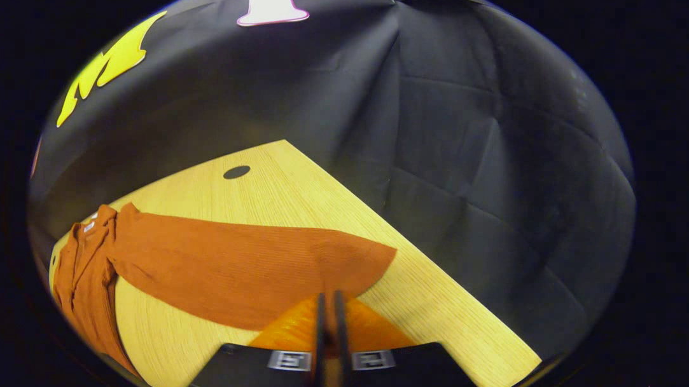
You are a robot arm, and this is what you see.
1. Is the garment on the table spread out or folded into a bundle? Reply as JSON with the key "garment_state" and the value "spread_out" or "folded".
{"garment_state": "spread_out"}
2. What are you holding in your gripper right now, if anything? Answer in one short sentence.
I don't appear to be holding anything.
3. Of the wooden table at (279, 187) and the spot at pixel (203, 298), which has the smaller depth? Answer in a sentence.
Looking at the wooden table at (279, 187) and the spot at pixel (203, 298), the camera sits closer to the spot at pixel (203, 298).
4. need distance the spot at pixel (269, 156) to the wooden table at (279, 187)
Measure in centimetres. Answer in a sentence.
The estimated distance from the wooden table at (279, 187) to the spot at pixel (269, 156) is 15.5 centimetres.
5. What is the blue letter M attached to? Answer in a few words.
The M is yellow, on black fabric.
